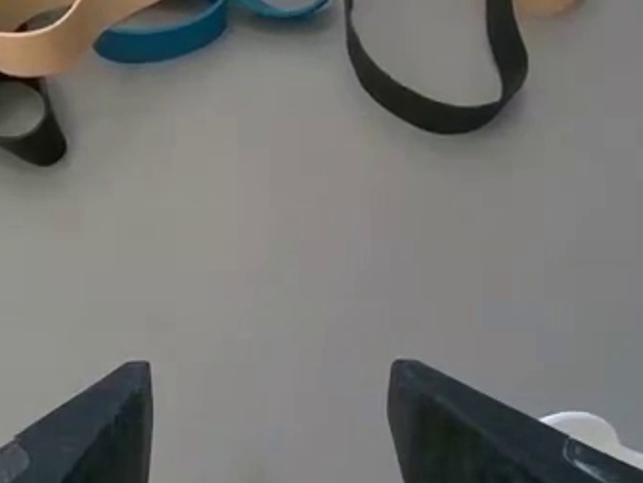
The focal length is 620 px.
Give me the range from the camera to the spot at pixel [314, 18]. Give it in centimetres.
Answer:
I'd estimate 25.9 cm.
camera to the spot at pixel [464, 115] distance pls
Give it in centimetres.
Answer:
About 23.5 cm from the camera.
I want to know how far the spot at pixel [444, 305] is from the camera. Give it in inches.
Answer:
Roughly 8.1 in.
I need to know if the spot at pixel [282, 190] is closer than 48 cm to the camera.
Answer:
yes
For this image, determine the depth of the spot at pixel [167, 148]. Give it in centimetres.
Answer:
Depth: 22.0 cm.
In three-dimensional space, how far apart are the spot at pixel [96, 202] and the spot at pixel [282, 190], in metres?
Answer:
0.065 m
